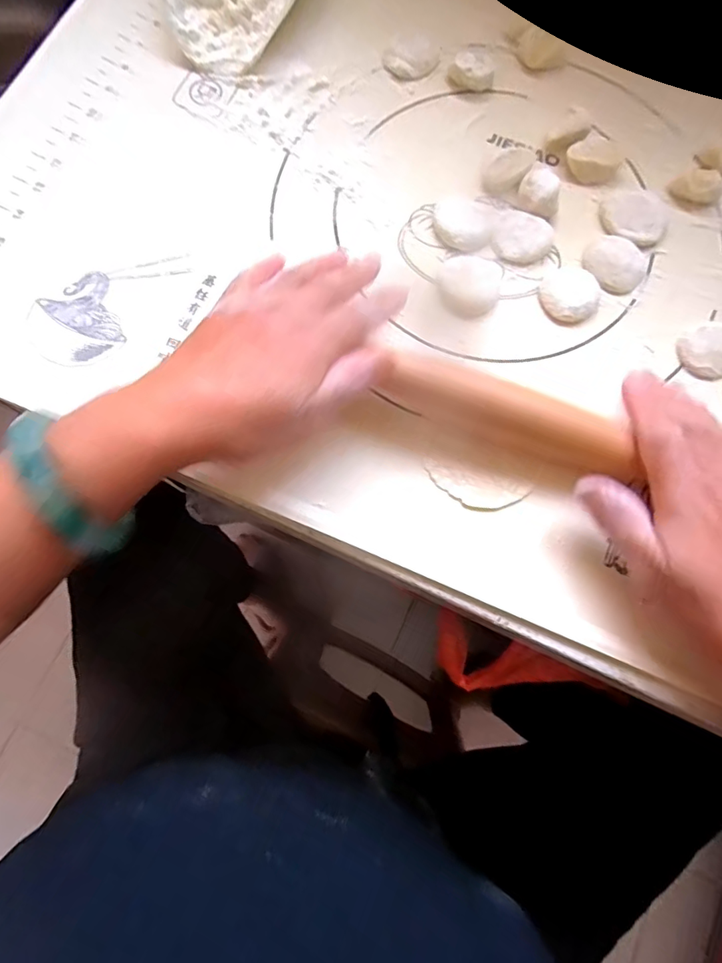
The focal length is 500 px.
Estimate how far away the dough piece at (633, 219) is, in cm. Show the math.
Opposite edges: (598, 219), (669, 219)
Physical size ≈ 4.7 cm
Size in pixels = 669 − 598 = 71 px
Distance from the camera = focal length × physical size / size in pixels = 500 × 4.7 / 71 = 33.1 cm
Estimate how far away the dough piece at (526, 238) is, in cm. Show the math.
Opposite edges: (492, 238), (554, 238)
Physical size ≈ 4.0 cm
Size in pixels = 554 − 492 = 62 px
Distance from the camera = focal length × physical size / size in pixels = 500 × 4.0 / 62 = 32.3 cm
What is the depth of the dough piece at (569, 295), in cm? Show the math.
Opposite edges: (538, 295), (601, 295)
Physical size ≈ 4.1 cm
Size in pixels = 601 − 538 = 63 px
Distance from the camera = focal length × physical size / size in pixels = 500 × 4.1 / 63 = 32.5 cm
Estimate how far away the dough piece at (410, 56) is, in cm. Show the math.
Opposite edges: (381, 58), (440, 58)
Physical size ≈ 4.3 cm
Size in pixels = 440 − 381 = 59 px
Distance from the camera = focal length × physical size / size in pixels = 500 × 4.3 / 59 = 36.4 cm
